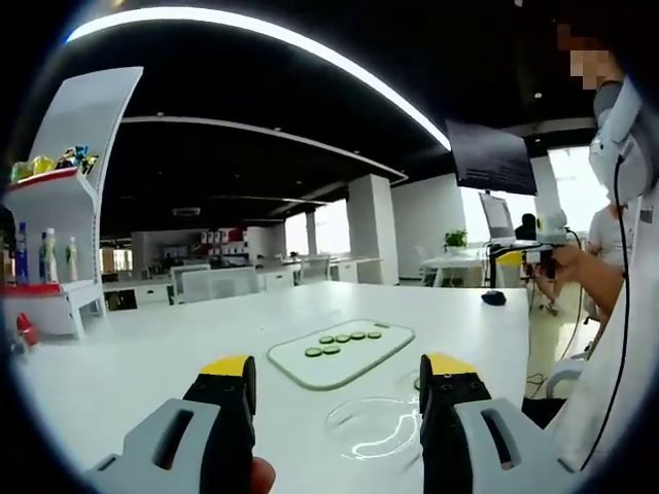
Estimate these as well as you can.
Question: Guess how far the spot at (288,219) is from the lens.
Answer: 606 centimetres

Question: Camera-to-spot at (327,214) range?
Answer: 598 centimetres

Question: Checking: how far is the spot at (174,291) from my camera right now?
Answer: 173 centimetres

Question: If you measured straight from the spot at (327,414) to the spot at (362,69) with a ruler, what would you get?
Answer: 227 centimetres

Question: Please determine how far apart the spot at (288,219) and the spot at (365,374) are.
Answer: 602 centimetres

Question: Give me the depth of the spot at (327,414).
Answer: 21 centimetres

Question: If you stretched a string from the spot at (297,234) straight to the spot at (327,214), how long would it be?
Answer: 102 centimetres

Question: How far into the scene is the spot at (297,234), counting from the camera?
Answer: 601 centimetres

